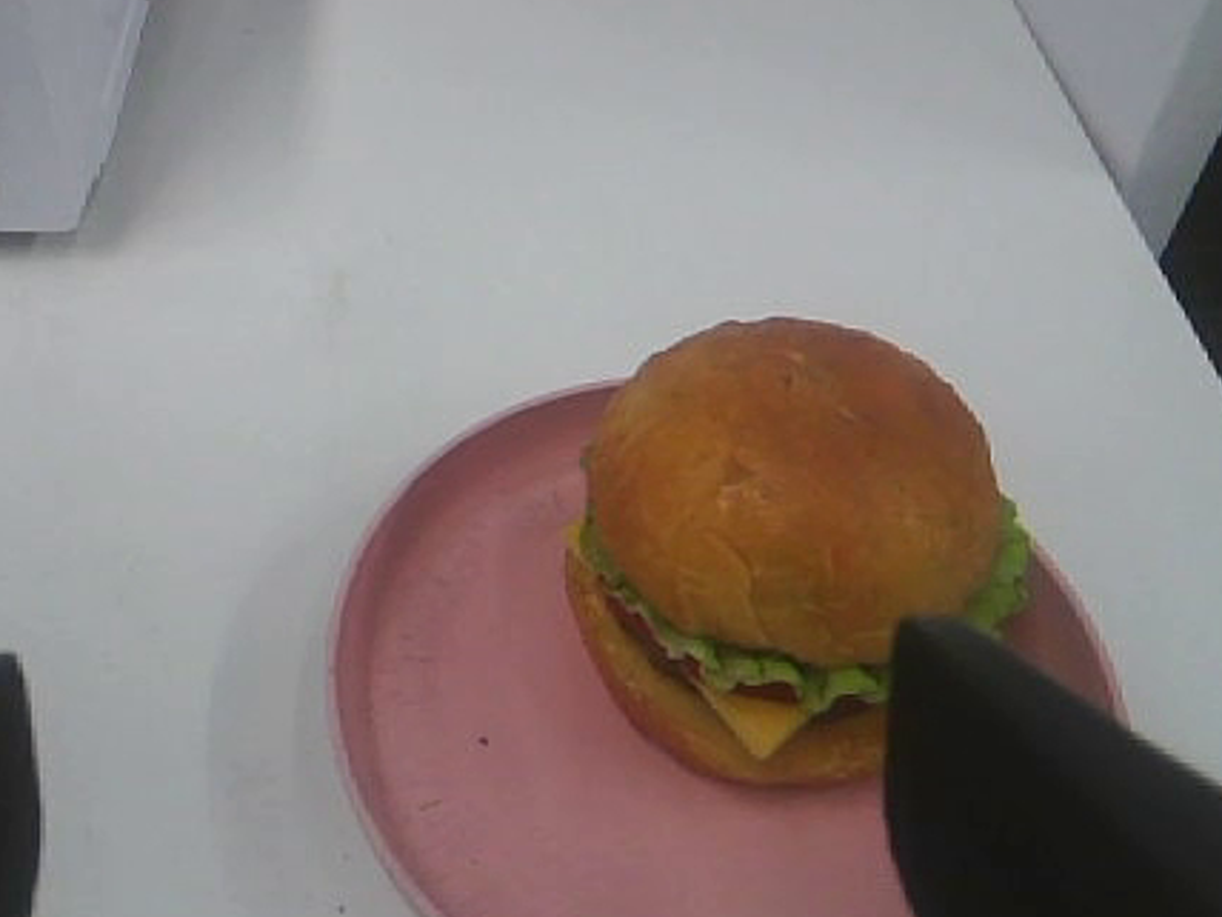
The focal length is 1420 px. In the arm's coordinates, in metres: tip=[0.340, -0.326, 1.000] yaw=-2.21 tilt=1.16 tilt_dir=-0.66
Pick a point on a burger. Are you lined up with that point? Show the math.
Burger: at (792, 541)
Spot straight below the gripper: below the picture
Error right in the picture: about 0.091 m
Error up in the picture: about 0.151 m
Picture right, in the arm's axes = (cos(yaw), sin(yaw)) = (cos(-2.21), sin(-2.21)) = (-0.597, -0.803)
Picture up, in the arm's axes = (-sin(yaw), cos(yaw)) = (0.803, -0.597)
Move = error right * picture right + error up * picture up = 0.091 * (-0.597, -0.803) + 0.151 * (0.803, -0.597) = (0.067, -0.163) m
New position = tip + move = (0.340, -0.326) + (0.067, -0.163) = (0.407, -0.489) m
Distance to move = sqrt(0.067^2 + (-0.163)^2) = 0.176 m
Lined up (within 0.02 m)? 0.176 >= 0.02, so no
